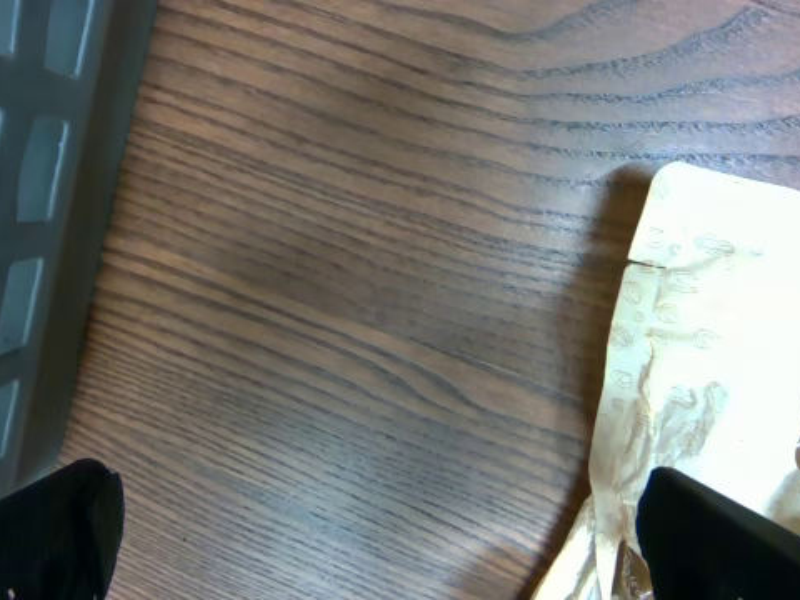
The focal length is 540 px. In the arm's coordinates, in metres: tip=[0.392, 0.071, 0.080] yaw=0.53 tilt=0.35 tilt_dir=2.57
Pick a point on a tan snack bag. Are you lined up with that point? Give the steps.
Tan snack bag: pixel (754, 397)
Going straight down, the gripper lands at: (412, 367)
Error right in the picture ≈ 0.082 m
Error up in the picture ≈ 0.009 m (measured parallel to the ground, though from here the point appears below the landing spot)
Picture right, in the arm's axes = (cos(yaw), sin(yaw)) = (cos(0.53), sin(0.53)) = (0.863, 0.506)
Picture up, in the arm's axes = (-sin(yaw), cos(yaw)) = (-0.506, 0.863)
Move = error right · picture right + error up · picture up = 0.082 · (0.863, 0.506) + 0.009 · (-0.506, 0.863) = (0.066, 0.049) m
Target = tip + move = (0.392, 0.071) + (0.066, 0.049) = (0.458, 0.120) m
Distance to move = √(0.066² + 0.049²) = 0.082 m
Lined up (within 0.02 m)? 0.082 ≥ 0.02, so no
